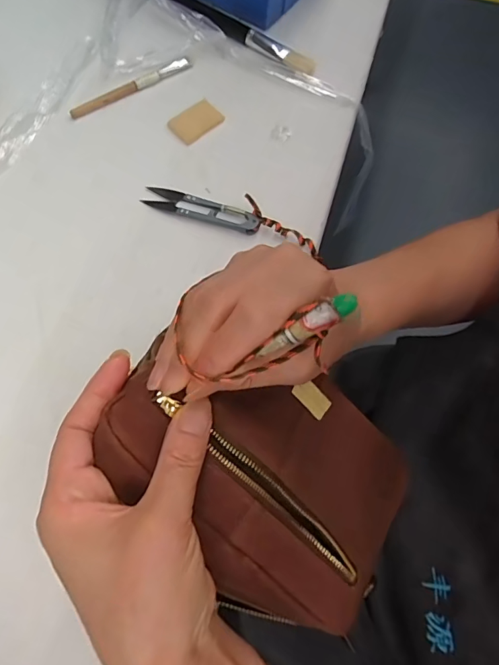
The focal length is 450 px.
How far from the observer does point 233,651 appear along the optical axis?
0.736ft

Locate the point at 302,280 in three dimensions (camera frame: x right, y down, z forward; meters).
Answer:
(0.025, -0.024, 0.205)

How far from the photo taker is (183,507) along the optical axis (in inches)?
7.91

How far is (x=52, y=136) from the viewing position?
0.40 meters

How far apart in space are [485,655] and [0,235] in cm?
42.6

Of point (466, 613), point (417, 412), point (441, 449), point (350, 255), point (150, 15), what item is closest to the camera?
point (466, 613)

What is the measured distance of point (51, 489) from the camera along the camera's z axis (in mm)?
205

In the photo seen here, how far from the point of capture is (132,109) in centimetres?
40.8

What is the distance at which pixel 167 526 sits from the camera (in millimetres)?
194

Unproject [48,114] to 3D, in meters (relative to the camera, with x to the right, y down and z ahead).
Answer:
(-0.192, -0.209, 0.414)

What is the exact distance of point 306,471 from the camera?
10.07 inches

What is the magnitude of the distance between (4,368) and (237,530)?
0.22 m

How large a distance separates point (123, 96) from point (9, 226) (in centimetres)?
16.5

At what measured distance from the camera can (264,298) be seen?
194 mm

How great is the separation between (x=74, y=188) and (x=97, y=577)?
0.32 metres

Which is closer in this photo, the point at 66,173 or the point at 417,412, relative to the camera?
the point at 417,412

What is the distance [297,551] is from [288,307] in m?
0.14

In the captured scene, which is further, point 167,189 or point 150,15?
point 150,15

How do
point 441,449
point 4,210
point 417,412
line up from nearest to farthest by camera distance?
point 441,449 < point 417,412 < point 4,210

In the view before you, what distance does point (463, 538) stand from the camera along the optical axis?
258 millimetres

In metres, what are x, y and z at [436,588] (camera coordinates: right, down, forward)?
(0.103, 0.139, 0.255)

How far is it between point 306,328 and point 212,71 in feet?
1.17
